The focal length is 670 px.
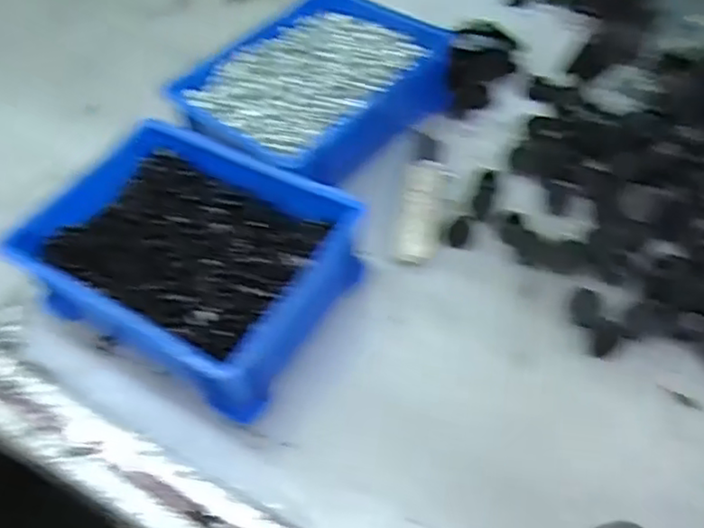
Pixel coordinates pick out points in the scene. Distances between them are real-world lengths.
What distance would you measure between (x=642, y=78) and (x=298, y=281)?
1.062ft

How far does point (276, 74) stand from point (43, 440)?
0.307 m

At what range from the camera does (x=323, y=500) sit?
14.85 inches

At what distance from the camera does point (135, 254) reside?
0.454 m

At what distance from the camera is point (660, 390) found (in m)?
0.395

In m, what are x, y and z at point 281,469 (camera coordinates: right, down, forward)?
(-0.041, 0.119, 0.393)

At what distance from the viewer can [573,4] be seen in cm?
63.4

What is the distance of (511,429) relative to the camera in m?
0.397

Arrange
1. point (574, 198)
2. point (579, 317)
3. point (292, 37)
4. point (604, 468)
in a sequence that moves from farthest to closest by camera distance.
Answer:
point (292, 37) > point (574, 198) > point (579, 317) > point (604, 468)

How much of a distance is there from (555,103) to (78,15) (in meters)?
0.478

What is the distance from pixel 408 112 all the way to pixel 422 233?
0.114 metres

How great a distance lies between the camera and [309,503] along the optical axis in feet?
1.235

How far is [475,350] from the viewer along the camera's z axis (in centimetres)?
42.7

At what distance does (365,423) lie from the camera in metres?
0.403

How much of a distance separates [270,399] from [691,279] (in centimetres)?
27.3

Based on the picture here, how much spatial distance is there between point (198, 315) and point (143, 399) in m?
0.072

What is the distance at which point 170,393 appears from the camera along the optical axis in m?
0.428

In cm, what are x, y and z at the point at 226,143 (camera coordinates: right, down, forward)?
(-8.8, -8.5, 47.5)

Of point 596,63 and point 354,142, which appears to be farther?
point 596,63

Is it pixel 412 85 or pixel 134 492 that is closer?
pixel 134 492

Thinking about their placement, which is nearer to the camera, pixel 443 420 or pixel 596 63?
pixel 443 420

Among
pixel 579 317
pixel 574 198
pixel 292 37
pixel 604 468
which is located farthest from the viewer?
pixel 292 37

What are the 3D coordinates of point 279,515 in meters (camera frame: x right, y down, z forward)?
(-0.040, 0.138, 0.372)
